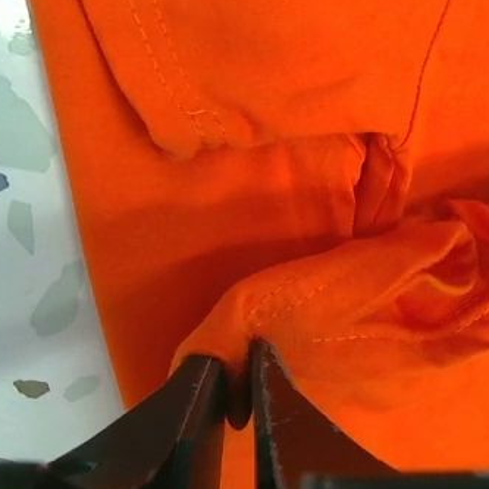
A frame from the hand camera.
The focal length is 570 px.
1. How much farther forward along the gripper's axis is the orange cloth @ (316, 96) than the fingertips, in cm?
About 6.3 centimetres
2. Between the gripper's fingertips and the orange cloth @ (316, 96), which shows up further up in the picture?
The orange cloth @ (316, 96)
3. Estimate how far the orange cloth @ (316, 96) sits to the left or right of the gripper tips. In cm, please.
2.2 centimetres to the right
